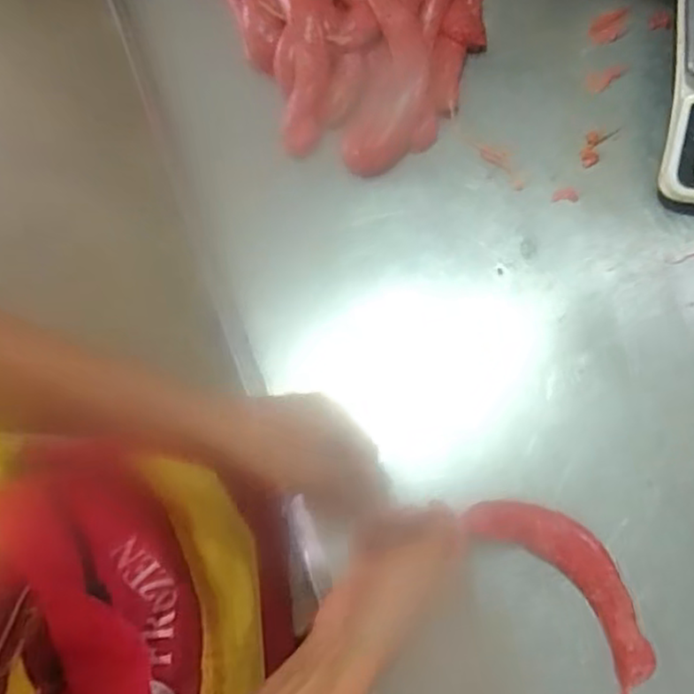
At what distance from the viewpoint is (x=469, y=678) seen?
0.534m

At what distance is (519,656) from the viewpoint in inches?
20.87

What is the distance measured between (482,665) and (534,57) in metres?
0.602

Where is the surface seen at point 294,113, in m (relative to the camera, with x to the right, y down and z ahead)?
(-0.048, -0.247, 0.702)

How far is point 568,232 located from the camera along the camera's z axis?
0.621 m

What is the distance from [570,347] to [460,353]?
10.5 centimetres

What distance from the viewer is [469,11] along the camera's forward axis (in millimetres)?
700

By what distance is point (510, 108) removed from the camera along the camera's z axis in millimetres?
675

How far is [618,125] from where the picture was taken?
0.649 m

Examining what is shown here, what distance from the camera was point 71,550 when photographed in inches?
16.67

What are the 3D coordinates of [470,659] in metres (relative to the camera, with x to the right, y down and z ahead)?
(0.103, 0.244, 0.537)

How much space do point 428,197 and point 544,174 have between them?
119 mm

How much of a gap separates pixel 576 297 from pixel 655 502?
0.641 ft

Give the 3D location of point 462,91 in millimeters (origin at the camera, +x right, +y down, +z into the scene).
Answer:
(127, -273, 687)

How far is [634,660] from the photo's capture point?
0.506m

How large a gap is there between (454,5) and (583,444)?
48.0cm

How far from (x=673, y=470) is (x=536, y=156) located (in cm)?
32.8

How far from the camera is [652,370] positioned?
580 mm
